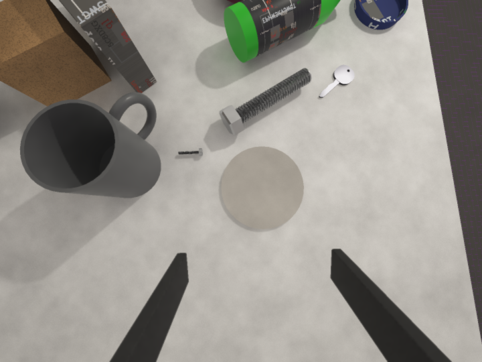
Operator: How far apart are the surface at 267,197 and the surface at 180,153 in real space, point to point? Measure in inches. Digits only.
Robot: 5
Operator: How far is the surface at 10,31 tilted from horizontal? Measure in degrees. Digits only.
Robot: 0
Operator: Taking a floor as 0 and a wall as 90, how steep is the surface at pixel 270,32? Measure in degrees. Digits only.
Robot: 61
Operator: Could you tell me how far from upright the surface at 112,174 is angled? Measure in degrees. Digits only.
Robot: 0
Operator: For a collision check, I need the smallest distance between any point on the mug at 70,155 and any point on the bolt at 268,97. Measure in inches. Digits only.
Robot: 3
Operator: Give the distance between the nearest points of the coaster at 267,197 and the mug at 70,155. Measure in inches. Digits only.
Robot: 3
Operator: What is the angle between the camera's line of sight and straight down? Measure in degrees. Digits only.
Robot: 8
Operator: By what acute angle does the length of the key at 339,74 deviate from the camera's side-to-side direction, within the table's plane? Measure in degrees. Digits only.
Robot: 42
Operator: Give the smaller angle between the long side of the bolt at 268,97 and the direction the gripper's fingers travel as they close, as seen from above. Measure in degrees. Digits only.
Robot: 31
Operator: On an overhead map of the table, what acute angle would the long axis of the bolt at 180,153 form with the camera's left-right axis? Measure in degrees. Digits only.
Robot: 3
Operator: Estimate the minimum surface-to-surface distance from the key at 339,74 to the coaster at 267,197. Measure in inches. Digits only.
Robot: 4
